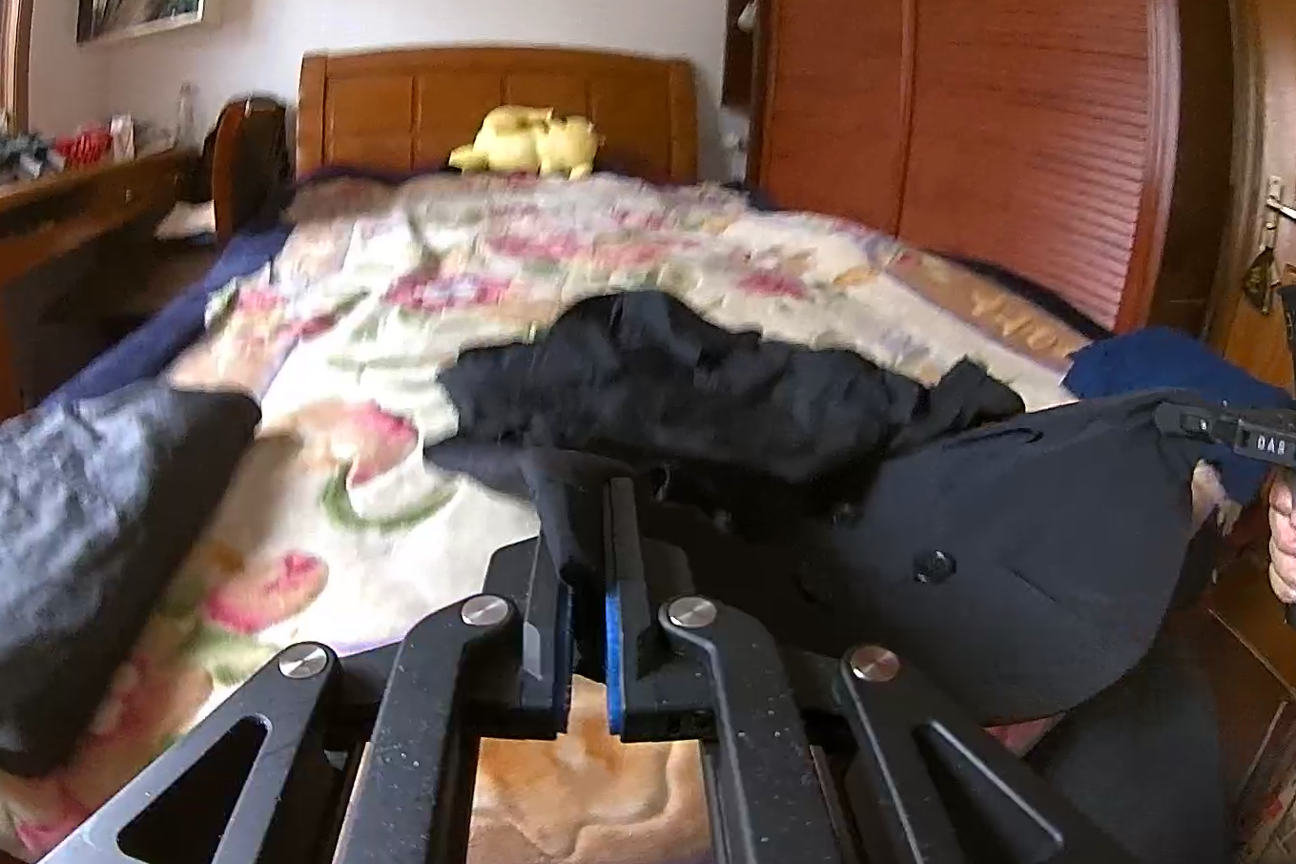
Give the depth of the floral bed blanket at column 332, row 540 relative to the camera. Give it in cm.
34.4 cm
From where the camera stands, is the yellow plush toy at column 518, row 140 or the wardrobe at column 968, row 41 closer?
The wardrobe
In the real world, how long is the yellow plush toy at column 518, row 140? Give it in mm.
371 mm
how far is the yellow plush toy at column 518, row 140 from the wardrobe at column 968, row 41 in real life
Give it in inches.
49.1 in
